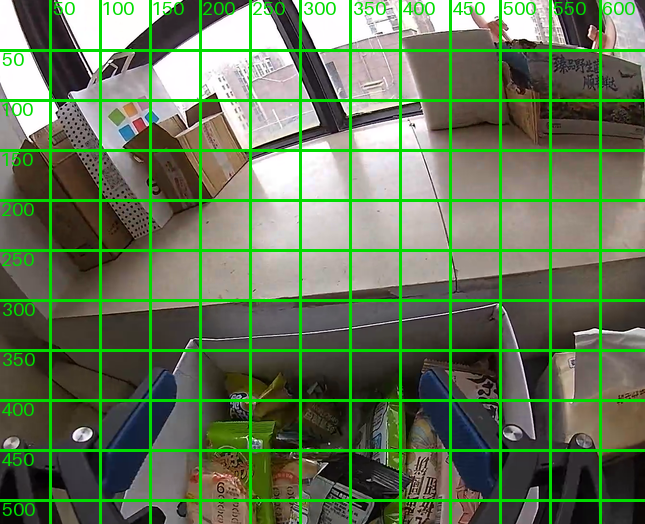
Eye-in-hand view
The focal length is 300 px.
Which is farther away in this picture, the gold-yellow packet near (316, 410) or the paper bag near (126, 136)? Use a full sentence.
Of the gold-yellow packet near (316, 410) and the paper bag near (126, 136), the one farther from the camera is the paper bag.
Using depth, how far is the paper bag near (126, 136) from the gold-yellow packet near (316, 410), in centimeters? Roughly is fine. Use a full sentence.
Measured point to point, the paper bag near (126, 136) and the gold-yellow packet near (316, 410) are 67 cm apart.
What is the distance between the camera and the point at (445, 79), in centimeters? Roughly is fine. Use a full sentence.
The point at (445, 79) is at a depth of 40 cm.
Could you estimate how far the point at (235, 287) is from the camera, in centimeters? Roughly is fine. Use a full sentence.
The camera sees the point at (235, 287) at a depth of 30 cm.
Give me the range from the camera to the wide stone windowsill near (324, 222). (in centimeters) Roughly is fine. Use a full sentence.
Measured from the camera, the wide stone windowsill near (324, 222) is 34 cm away.
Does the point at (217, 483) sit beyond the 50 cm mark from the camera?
nope
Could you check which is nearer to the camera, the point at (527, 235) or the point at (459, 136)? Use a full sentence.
From the camera's viewpoint, the closer of the point at (527, 235) and the point at (459, 136) is the point at (527, 235).
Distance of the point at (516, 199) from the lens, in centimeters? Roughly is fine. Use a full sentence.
The camera depth at the point at (516, 199) is 26 cm.
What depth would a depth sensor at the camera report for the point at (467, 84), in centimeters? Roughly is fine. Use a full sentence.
In this image, the depth of the point at (467, 84) is roughly 39 cm.
